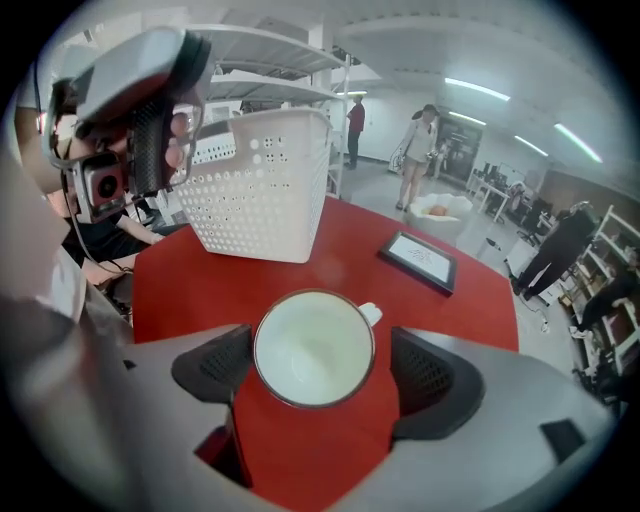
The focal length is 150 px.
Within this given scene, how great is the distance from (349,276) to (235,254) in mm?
217

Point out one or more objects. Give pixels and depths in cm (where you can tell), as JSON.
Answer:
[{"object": "basket", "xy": [254, 184], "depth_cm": 16.5}, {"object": "cup", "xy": [314, 346]}]

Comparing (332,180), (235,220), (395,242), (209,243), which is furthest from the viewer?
(332,180)

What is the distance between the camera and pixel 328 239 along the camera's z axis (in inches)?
12.94

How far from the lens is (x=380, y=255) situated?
0.292 meters

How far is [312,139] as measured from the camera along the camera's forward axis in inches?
5.19

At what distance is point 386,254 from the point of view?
275 mm

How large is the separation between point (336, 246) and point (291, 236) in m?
0.122

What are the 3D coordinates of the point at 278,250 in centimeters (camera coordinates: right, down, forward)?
(-6.6, -0.7, 24.5)

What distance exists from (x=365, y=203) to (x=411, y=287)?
2.518 m

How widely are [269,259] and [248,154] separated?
0.572ft

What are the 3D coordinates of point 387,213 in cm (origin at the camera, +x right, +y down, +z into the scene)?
(111.2, -66.2, 225.2)

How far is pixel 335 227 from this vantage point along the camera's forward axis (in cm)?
36.6

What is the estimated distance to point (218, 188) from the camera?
0.172m

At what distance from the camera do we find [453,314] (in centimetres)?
19.2

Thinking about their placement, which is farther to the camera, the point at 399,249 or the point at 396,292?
the point at 399,249

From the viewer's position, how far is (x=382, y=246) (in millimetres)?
315

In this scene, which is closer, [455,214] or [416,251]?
[416,251]
